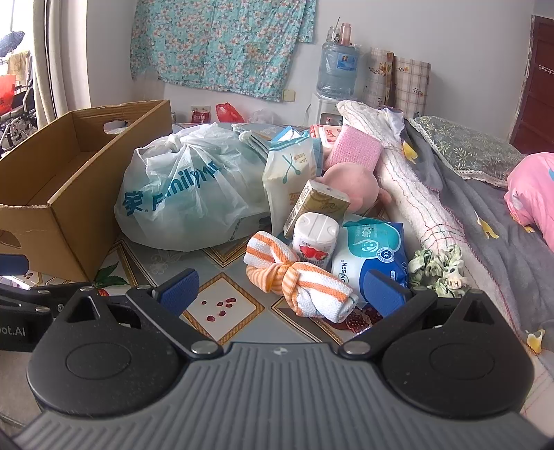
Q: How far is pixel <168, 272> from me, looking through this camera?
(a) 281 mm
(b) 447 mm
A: (a) 281 mm
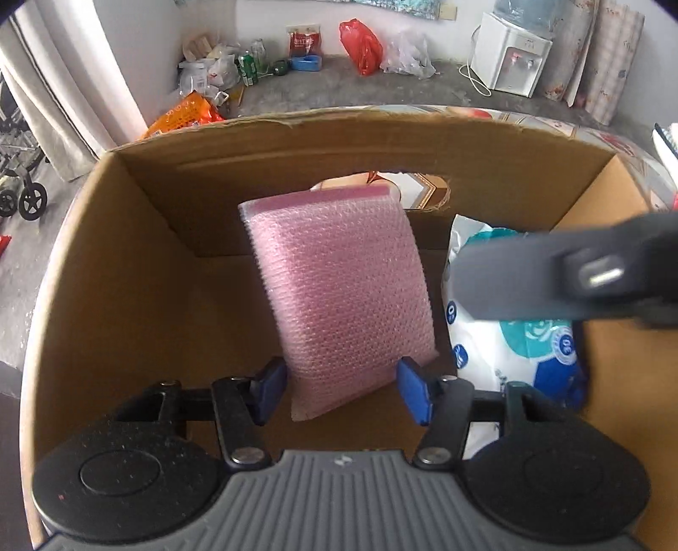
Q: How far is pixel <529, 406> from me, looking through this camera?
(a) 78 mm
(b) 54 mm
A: (a) 78 mm
